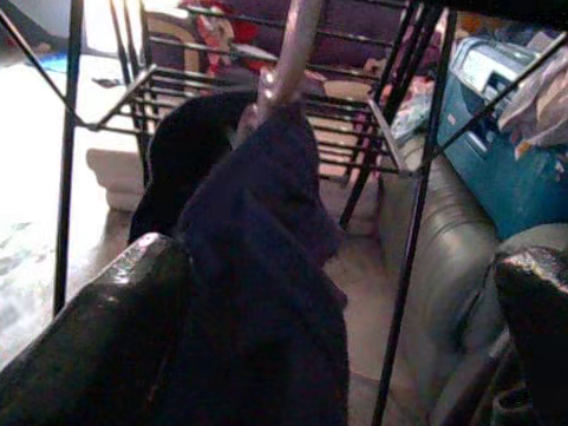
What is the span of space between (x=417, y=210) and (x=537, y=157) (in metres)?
0.181

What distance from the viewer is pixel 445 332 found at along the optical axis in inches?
28.03

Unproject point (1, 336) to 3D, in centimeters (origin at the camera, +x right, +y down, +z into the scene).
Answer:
(-52.0, 22.9, 89.8)

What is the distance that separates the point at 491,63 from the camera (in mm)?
870

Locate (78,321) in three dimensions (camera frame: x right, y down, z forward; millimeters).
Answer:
(-28, 15, 67)

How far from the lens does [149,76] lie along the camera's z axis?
89.5cm

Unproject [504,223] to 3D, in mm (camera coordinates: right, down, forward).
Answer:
(338, 16, 720)

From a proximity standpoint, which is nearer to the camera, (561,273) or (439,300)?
(561,273)

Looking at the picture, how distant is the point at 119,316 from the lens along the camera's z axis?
6.8 centimetres

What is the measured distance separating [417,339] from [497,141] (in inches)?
13.80

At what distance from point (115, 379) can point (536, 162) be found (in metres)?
0.712

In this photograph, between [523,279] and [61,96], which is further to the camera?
[61,96]

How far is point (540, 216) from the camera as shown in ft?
2.110

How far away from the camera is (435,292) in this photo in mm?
721

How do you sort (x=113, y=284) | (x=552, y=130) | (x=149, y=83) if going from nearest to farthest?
(x=113, y=284) < (x=552, y=130) < (x=149, y=83)

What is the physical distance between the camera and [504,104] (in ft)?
2.477

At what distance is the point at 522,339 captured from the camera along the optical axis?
0.275ft

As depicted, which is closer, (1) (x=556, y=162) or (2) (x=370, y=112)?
(1) (x=556, y=162)

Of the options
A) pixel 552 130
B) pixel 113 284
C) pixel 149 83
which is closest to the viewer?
pixel 113 284

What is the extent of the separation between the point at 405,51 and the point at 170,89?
45.1 cm

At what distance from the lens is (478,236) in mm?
726

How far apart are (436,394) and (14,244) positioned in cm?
96.8

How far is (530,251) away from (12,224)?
1307 millimetres
